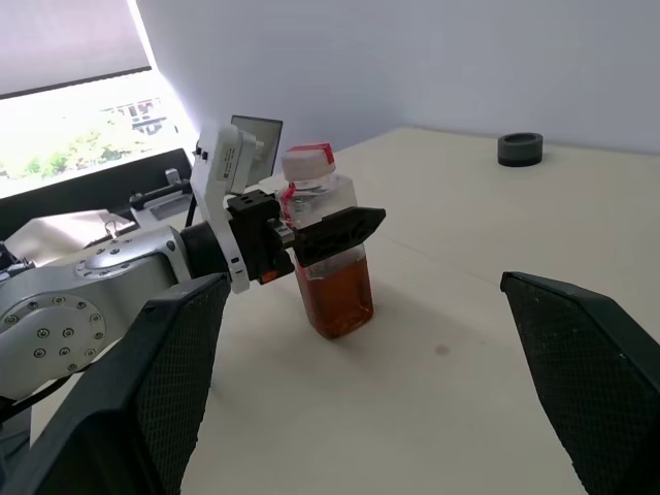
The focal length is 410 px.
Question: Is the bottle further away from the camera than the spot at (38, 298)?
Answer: Yes.

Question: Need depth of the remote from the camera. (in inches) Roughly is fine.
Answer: Not in this picture.

